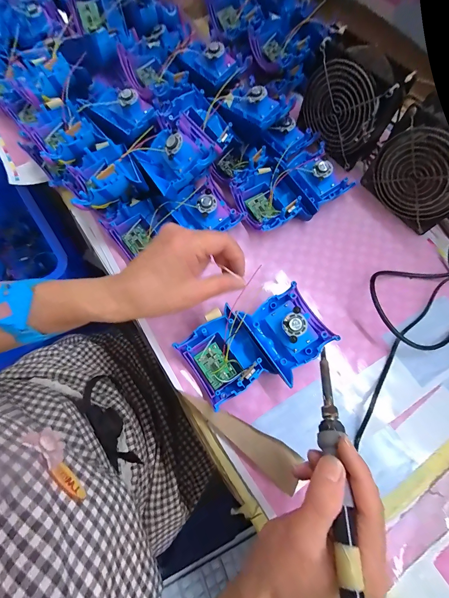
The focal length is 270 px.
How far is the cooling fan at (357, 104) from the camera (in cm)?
36.5
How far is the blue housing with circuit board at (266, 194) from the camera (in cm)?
36.9
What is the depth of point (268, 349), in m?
0.28
